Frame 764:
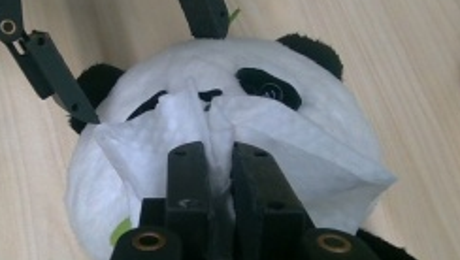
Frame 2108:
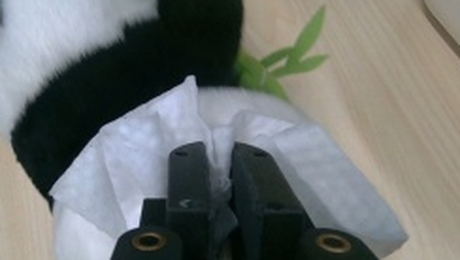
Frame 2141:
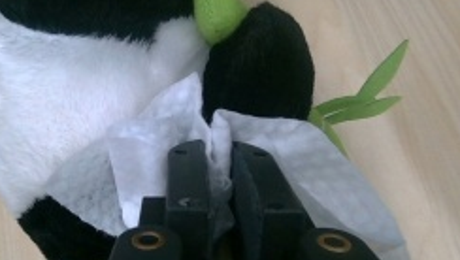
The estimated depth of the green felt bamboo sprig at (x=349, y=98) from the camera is 10 in.
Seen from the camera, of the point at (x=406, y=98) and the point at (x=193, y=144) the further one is the point at (x=406, y=98).
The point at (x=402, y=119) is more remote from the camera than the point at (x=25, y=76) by 5 in.
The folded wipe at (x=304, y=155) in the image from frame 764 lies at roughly 4 in from the camera.
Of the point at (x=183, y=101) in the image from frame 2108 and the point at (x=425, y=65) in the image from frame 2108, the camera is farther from the point at (x=425, y=65) in the image from frame 2108.
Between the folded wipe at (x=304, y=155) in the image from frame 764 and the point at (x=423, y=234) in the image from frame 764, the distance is 7 in.
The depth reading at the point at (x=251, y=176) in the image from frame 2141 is 3 in.
